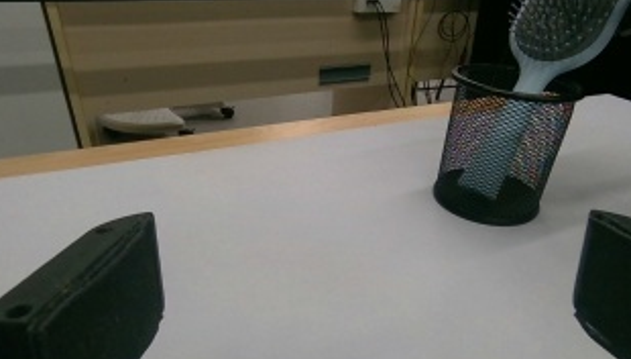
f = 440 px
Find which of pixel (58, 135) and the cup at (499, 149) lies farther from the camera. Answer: Pixel (58, 135)
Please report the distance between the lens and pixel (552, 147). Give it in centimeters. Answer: About 30.7 cm
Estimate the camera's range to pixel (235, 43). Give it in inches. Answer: About 56.3 in
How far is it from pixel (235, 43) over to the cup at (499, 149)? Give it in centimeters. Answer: About 125.7 cm
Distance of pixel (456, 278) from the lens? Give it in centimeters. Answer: About 26.7 cm
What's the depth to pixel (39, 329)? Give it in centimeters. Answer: About 5.7 cm
